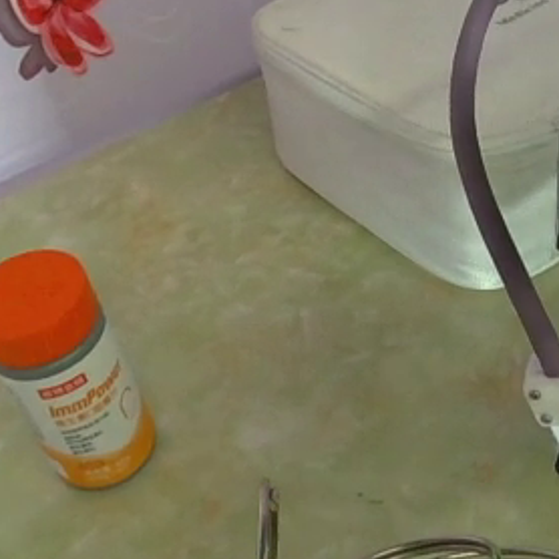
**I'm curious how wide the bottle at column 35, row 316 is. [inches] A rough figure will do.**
2 inches

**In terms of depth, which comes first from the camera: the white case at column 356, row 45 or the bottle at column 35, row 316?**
The bottle

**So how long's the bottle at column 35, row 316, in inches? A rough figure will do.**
5 inches

